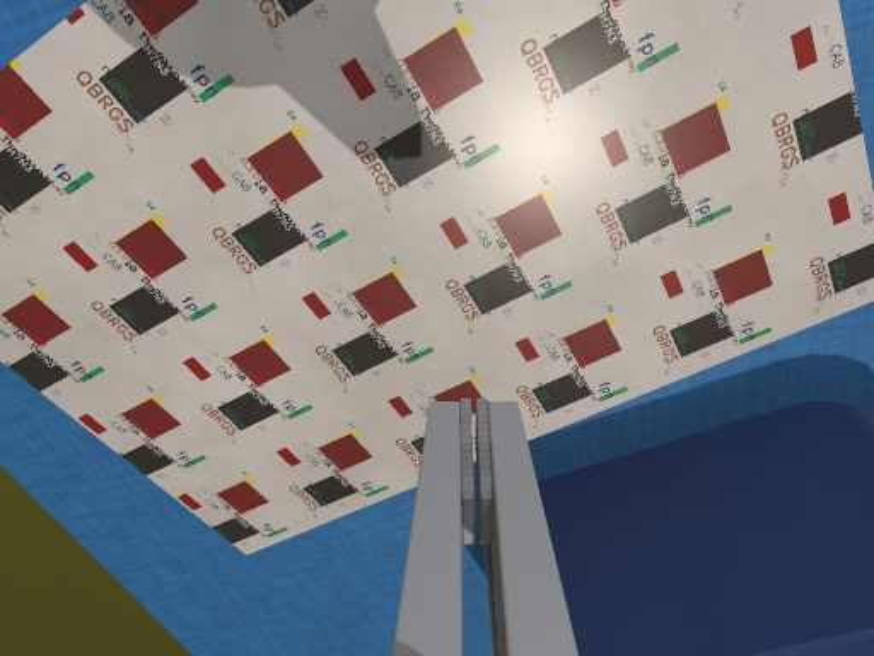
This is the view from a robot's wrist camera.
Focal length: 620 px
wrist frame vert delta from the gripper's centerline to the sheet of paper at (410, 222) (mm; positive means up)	+8
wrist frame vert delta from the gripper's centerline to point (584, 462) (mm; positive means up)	-106
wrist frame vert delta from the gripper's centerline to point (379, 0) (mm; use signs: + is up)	+73
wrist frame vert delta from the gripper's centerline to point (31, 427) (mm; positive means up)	-83
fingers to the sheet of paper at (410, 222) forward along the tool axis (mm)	89
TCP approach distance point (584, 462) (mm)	100
